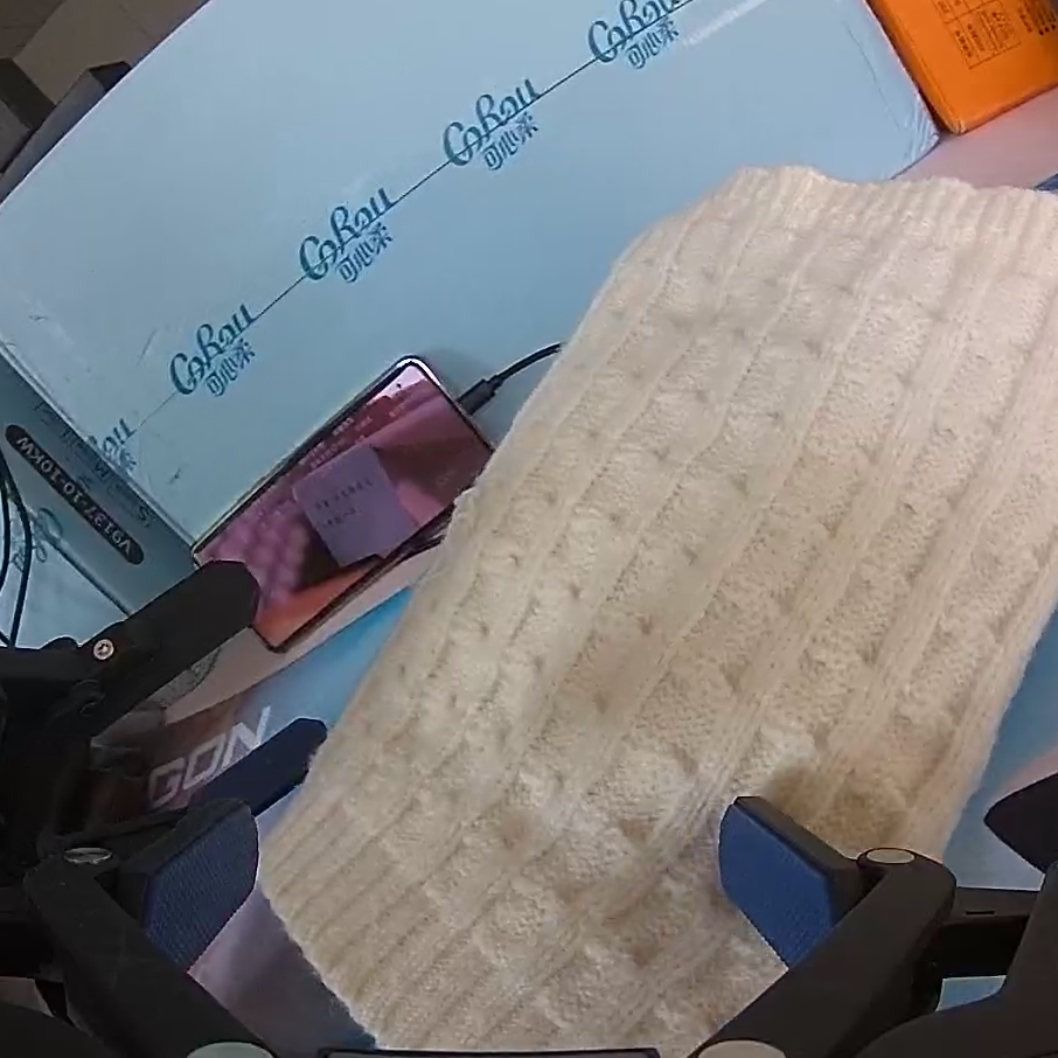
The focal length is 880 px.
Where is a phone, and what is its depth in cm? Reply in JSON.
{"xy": [373, 486], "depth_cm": 42.8}
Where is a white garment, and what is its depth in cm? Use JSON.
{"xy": [775, 534], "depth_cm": 16.5}
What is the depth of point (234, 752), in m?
0.405
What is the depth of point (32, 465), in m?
0.461
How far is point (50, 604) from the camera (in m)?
0.476
